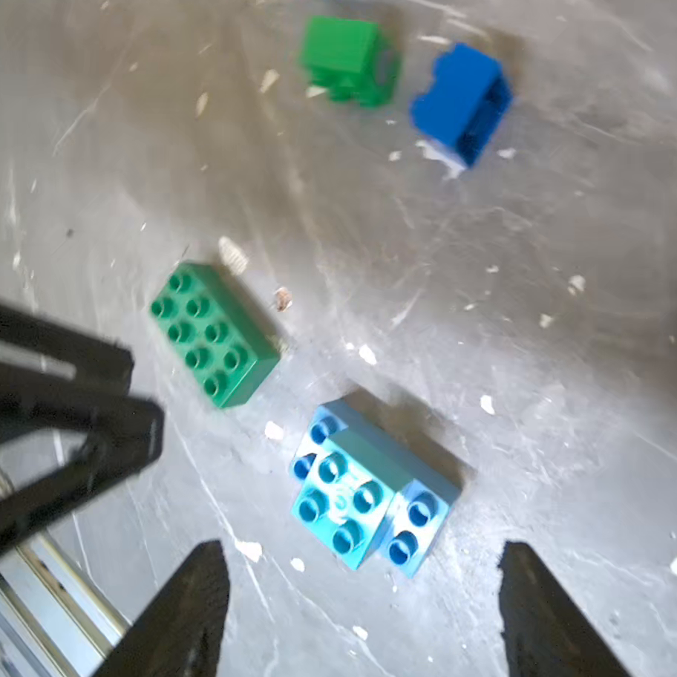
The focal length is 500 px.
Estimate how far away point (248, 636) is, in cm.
23.8
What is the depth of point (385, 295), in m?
0.218
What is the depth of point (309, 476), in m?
0.188
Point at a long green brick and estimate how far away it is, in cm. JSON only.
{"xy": [220, 342], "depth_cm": 22.9}
